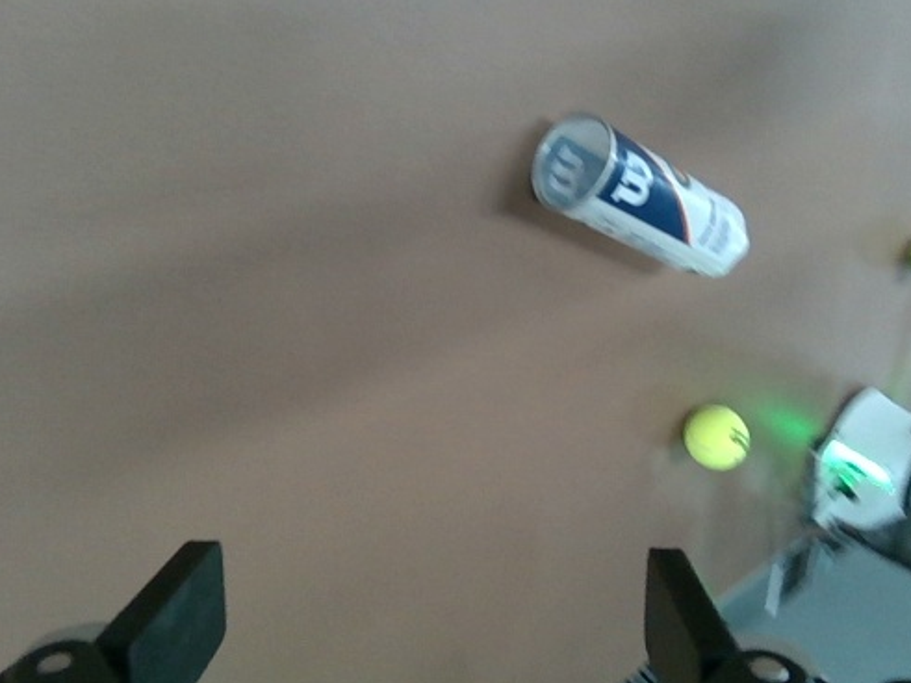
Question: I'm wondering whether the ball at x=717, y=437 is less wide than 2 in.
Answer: nope

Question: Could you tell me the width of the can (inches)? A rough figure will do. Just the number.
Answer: 3

